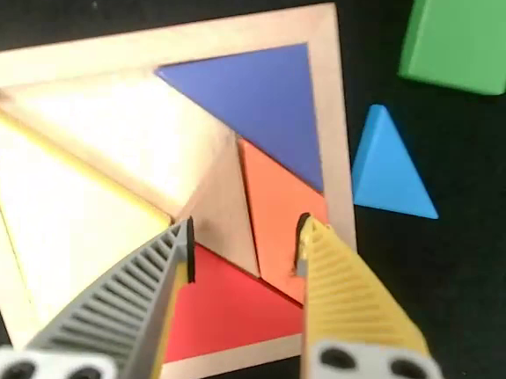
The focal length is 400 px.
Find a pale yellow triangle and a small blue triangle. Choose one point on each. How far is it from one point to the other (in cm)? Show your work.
Pale yellow triangle: pixel (58, 221), depth ≈ 13.1 cm
Small blue triangle: pixel (383, 168), depth ≈ 14.0 cm
Gap across the image ≈ 11.1 cm
Depth gap = 14.0 - 13.1 = 0.9 cm
Total distance = √(gap across the image² + depth gap²) = √(11.1² + 0.9²) = 11.1 cm
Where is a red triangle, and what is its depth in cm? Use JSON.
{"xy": [224, 309], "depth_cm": 14.4}
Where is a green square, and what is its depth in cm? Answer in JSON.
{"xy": [462, 27], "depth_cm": 12.7}
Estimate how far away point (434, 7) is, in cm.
12.5
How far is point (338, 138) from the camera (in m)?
0.137
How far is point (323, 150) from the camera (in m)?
0.137
